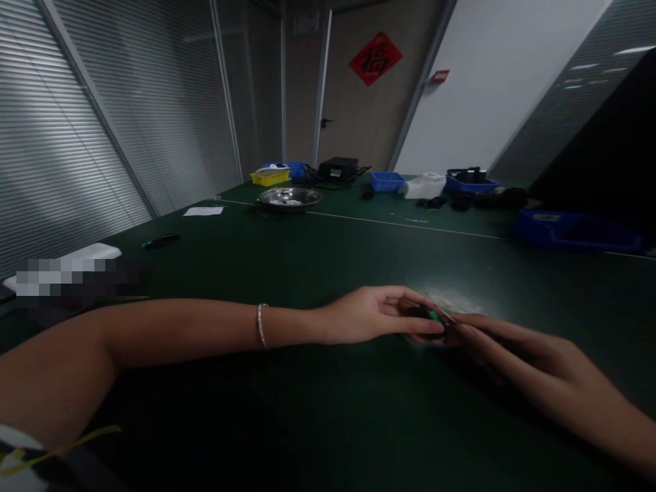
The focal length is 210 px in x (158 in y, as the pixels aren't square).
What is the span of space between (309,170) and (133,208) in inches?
54.09

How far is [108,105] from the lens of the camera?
0.83 m

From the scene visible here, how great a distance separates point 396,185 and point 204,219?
0.67 metres

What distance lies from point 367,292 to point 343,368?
0.374 feet

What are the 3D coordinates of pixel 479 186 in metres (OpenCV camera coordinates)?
(0.468, -0.259, 0.819)

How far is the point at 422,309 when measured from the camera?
271mm

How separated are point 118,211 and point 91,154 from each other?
19.46 inches

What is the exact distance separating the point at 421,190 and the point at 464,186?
0.494 feet

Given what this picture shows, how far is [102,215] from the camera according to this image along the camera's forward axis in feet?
3.59

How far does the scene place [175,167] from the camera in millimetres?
1426

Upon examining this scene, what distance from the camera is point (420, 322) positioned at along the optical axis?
24.8cm

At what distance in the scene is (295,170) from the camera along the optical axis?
0.95m

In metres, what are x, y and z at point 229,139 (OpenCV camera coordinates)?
(-0.954, -1.395, 1.848)

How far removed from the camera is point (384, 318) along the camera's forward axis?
24.0cm

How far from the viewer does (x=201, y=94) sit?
1.37 metres

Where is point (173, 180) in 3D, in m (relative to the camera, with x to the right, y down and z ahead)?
(-1.233, -0.709, 1.431)

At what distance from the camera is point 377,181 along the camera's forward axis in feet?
2.73

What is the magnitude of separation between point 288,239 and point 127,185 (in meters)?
1.47
